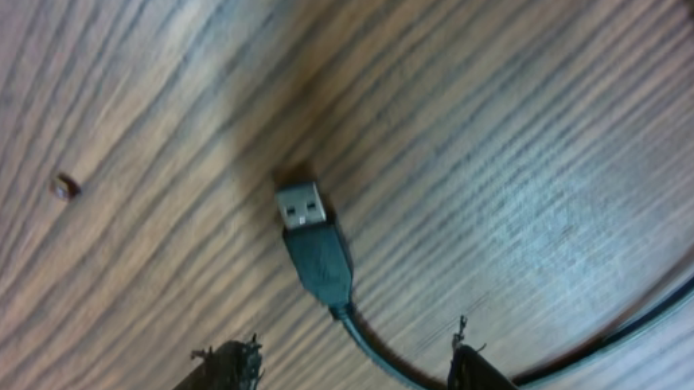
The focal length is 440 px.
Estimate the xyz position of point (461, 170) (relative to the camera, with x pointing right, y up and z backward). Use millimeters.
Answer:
(33, 7, -124)

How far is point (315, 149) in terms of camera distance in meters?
0.121

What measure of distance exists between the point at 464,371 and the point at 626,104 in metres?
0.085

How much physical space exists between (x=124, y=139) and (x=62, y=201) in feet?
0.098

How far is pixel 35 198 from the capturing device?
5.07 inches

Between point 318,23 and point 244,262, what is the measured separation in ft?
0.247

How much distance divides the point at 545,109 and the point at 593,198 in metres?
0.033

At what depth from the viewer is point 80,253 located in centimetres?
13.8

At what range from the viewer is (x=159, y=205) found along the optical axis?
0.130 m

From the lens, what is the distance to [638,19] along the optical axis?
105 mm

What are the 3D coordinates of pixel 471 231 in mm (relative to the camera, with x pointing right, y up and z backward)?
(38, -11, -133)

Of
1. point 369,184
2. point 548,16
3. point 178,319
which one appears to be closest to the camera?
point 548,16

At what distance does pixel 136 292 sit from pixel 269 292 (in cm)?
4.4

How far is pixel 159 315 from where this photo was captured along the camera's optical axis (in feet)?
0.488

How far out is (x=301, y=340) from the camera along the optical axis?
0.154 meters

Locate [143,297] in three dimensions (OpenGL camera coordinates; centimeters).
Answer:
(-6.8, -3.4, -14.5)

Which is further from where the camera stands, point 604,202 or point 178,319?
point 178,319

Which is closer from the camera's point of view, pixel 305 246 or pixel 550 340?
pixel 305 246

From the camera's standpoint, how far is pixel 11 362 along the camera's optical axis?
0.159m

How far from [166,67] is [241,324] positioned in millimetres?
86

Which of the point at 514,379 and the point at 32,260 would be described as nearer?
the point at 32,260

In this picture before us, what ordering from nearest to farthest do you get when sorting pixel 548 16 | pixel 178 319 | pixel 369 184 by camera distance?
pixel 548 16, pixel 369 184, pixel 178 319

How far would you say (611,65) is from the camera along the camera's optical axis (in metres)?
0.110
